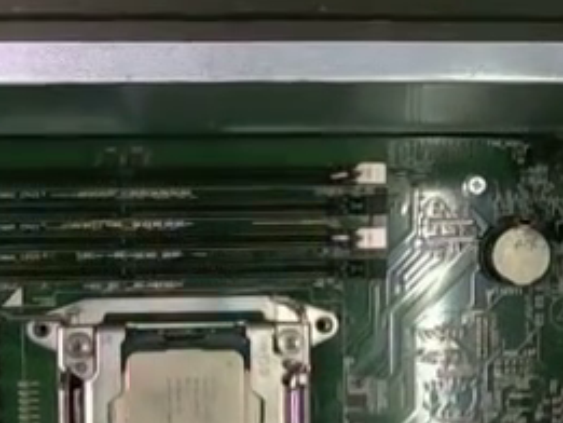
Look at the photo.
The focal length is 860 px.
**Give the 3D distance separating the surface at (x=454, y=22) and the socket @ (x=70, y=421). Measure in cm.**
18.7cm

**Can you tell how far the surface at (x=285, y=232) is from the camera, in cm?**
28.6cm

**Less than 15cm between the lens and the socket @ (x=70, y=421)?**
no

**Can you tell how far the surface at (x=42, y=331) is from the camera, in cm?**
27.3cm

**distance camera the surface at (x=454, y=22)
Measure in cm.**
14.4cm

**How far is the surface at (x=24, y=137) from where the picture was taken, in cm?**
27.5cm

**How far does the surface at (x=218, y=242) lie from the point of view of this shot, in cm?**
28.3cm

